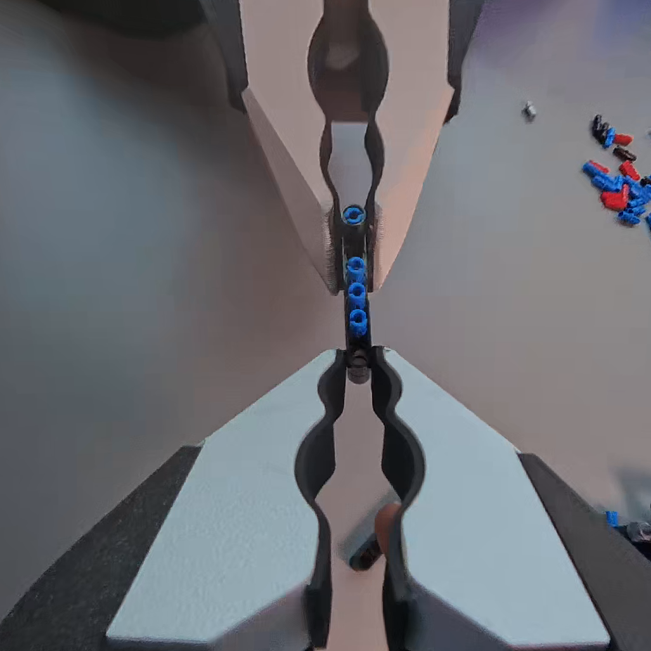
(1) What's the camera depth reading for the spot at pixel (353,344)?
Options: 15 cm | 23 cm | 36 cm | 9 cm
Solution: 15 cm
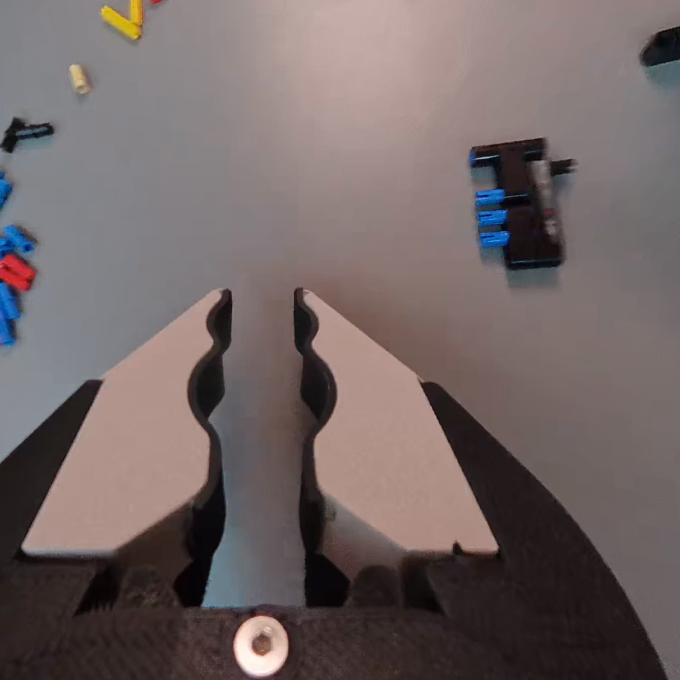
(2) What's the camera depth reading for the spot at pixel (292,143)?
Options: 4 cm | 18 cm | 8 cm
Solution: 18 cm
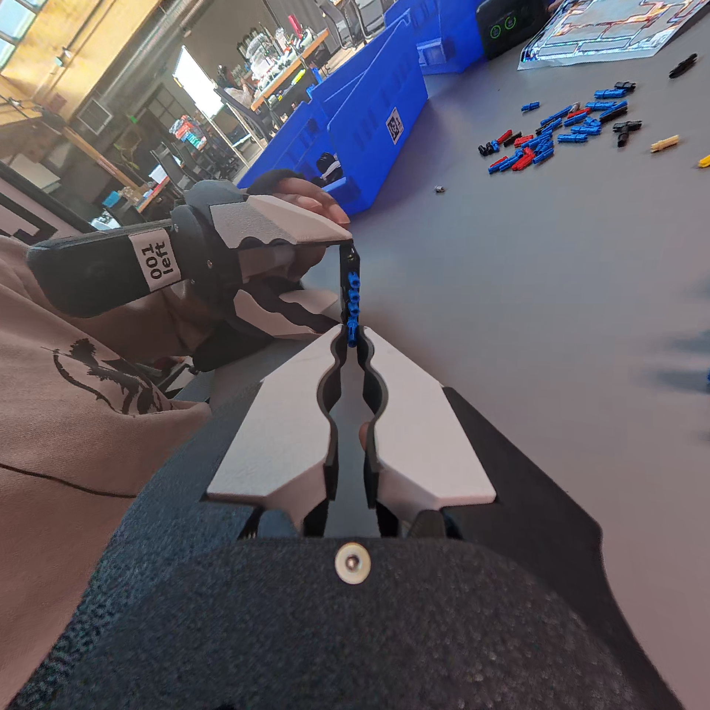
(3) What's the camera depth reading for the spot at pixel (674,604)?
Options: 34 cm | 18 cm | 10 cm
Solution: 10 cm
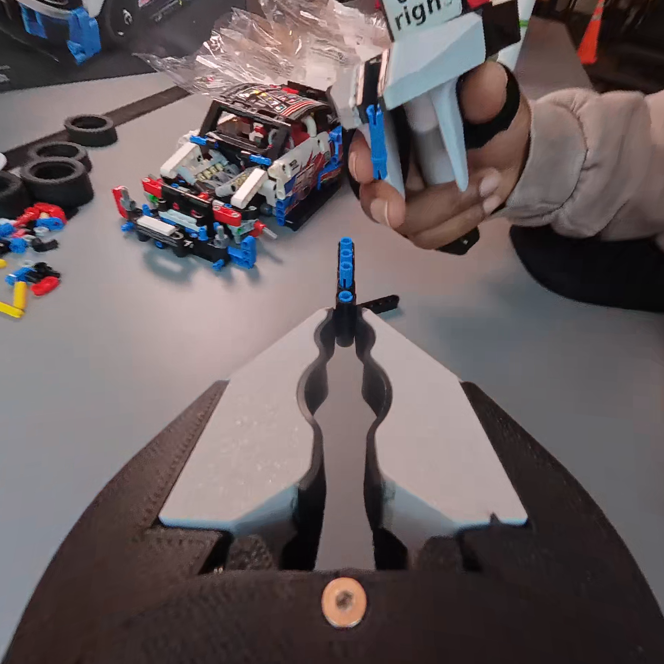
(4) What's the camera depth reading for the spot at pixel (176,340)?
Options: 23 cm | 2 cm | 11 cm | 5 cm
Solution: 23 cm
